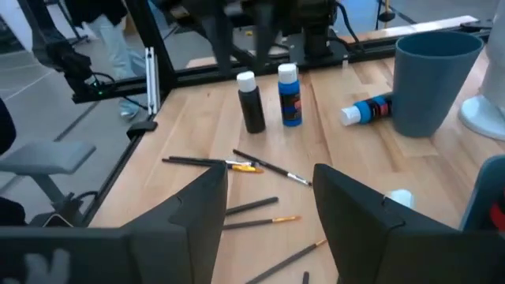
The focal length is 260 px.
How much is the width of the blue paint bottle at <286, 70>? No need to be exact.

3 centimetres

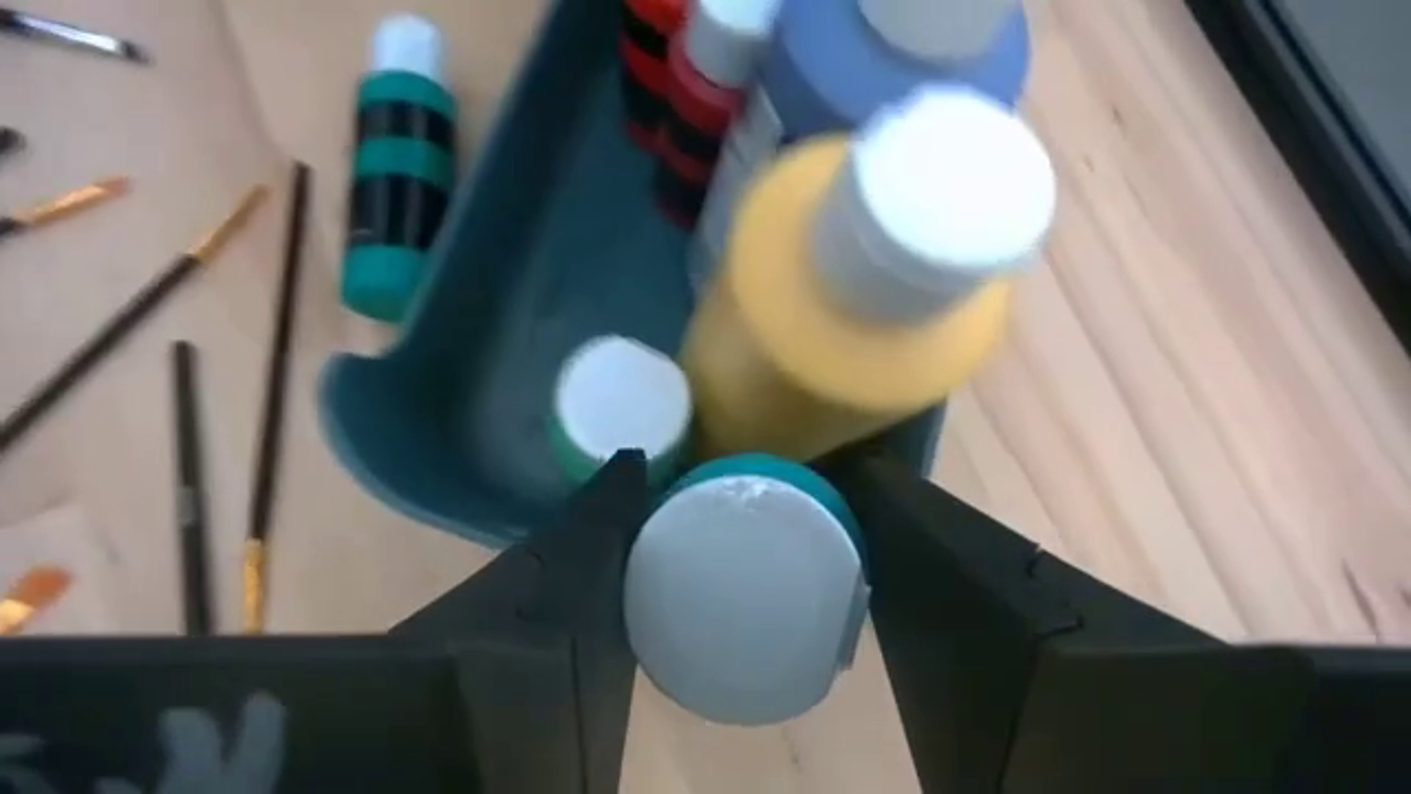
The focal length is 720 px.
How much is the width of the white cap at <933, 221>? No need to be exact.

3 centimetres

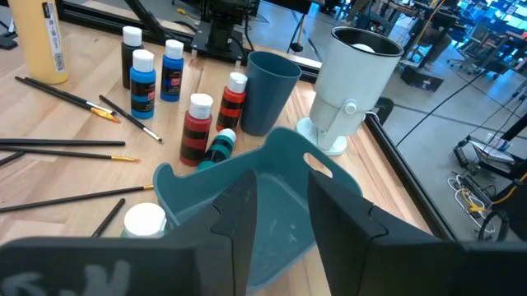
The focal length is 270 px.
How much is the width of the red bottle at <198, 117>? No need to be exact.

3 centimetres

